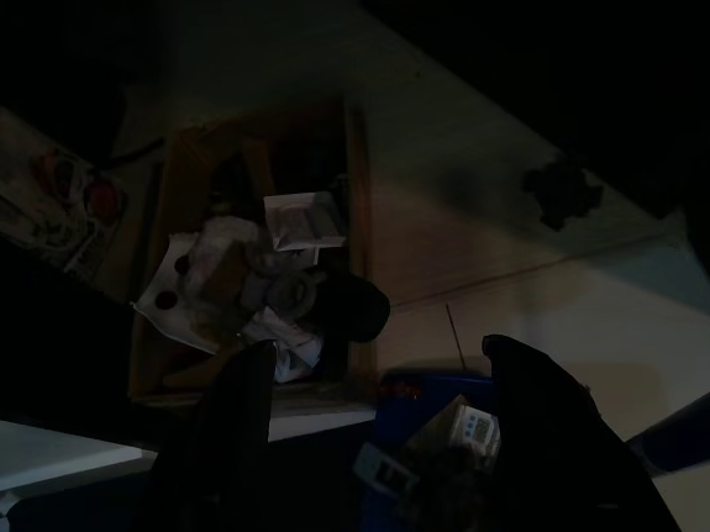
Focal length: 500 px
From the camera, how far is the surface at column 422, row 227? (Unit: cm) Leave out the unit. 78.6
Camera-to-surface at column 379, row 386 range? (Unit: cm) Leave out the unit. 67.5
Does the surface at column 294, row 398 lie farther from the camera than the surface at column 16, row 179? No.
